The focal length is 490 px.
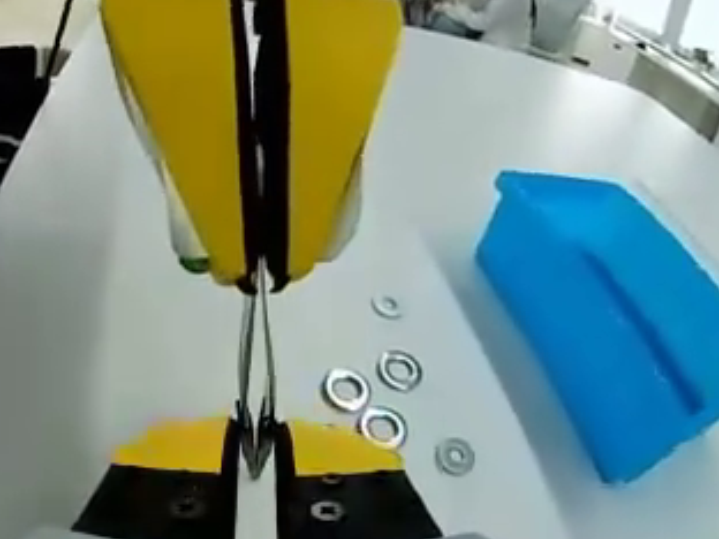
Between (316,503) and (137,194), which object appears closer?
(316,503)

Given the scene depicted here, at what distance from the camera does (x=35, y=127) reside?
0.256 m

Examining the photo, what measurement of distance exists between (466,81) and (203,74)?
556 mm

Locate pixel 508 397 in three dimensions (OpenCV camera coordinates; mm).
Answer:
(67, 58, 206)

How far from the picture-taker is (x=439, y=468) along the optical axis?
0.171 m

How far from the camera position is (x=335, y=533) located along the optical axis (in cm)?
7.1

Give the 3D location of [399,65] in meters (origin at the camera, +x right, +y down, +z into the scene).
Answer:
(0.054, -0.234, 0.534)

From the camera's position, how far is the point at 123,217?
8.69 inches

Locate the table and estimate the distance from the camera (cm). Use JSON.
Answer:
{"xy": [61, 330], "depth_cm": 16.2}

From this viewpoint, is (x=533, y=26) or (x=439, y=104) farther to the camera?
(x=533, y=26)

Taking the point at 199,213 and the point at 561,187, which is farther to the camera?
the point at 561,187

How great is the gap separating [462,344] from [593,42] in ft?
11.641

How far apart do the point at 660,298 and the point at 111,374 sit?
298mm

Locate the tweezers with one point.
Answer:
[252, 358]

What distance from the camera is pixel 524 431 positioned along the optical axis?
7.65 inches

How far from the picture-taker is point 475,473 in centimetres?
17.3

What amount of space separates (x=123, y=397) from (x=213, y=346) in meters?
0.042

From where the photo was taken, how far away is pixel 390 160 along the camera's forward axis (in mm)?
342

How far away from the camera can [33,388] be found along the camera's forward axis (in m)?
0.141
